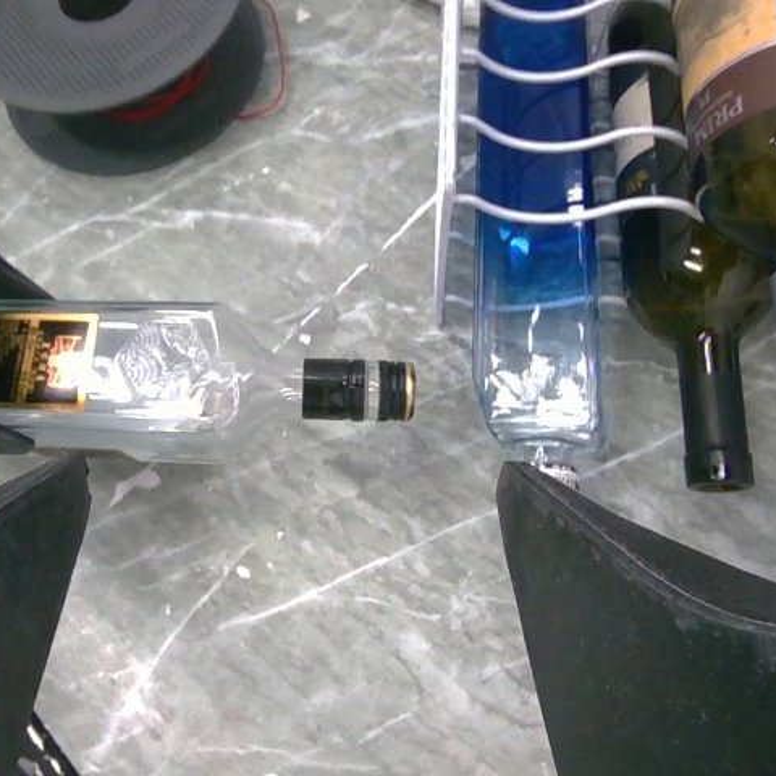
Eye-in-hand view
1. If I flick the wine bottle near (144, 380) sideways toward whichever left-or-right border of the image is farthest, does it go right or left?
Right
2. If we cropped this photo down to only its left half, would the wine bottle near (144, 380) still be in it?
Yes
3. Plotting raw top-origin pixel (x, y) centers on a standard y-up chart, which point sits nearer the chart's bottom, the spool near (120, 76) or the wine bottle near (144, 380)?
The spool
4. Sweeping your eyes across from the left edge, would the spool be seen before or after the midpoint?
Before
5. Using screen coordinates where y increases downward, is the dy needed to move a cursor from the wine bottle near (144, 380) to the spool positive or negative?
Negative
